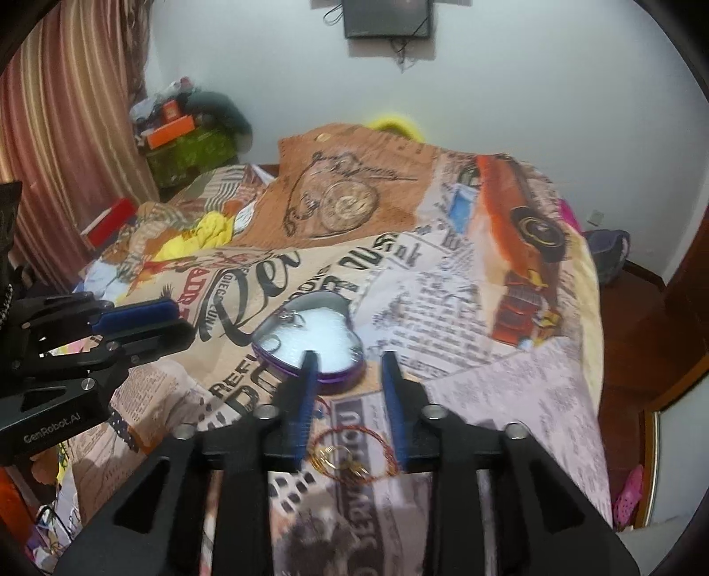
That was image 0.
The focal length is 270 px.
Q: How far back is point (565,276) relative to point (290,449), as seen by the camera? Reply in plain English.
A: Point (565,276) sits 34.3cm further back.
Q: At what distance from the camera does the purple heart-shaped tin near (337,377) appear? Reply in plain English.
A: Estimated at 21.3cm.
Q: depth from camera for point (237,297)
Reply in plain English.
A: Maybe 32.8cm.
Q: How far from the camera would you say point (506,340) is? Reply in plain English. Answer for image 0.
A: Somewhere near 25.1cm.
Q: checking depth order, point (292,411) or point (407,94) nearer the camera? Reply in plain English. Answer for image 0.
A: Point (292,411), by the look of it.
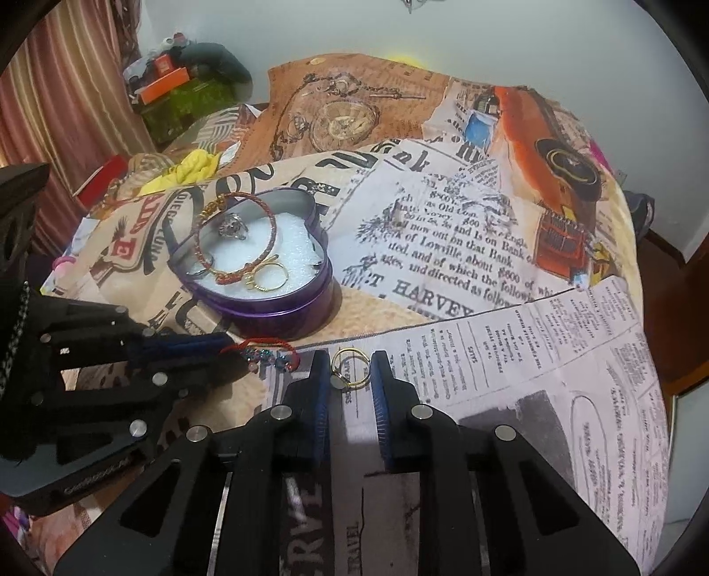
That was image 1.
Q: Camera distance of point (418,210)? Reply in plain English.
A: That's 19.3cm.
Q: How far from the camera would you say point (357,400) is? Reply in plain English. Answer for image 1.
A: The camera is 12.0cm from point (357,400).
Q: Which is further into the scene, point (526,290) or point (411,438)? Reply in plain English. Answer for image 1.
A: Point (526,290) is the more distant one.
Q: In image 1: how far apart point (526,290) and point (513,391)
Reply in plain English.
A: About 6.9cm apart.
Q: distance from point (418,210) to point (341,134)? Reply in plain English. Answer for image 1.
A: I get 31.2cm.
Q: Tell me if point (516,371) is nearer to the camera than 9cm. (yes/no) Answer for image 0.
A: no
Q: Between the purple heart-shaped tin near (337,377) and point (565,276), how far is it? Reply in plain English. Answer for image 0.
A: Looks like 49.0cm.
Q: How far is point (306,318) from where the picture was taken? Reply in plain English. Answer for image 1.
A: It's 13.7cm away.
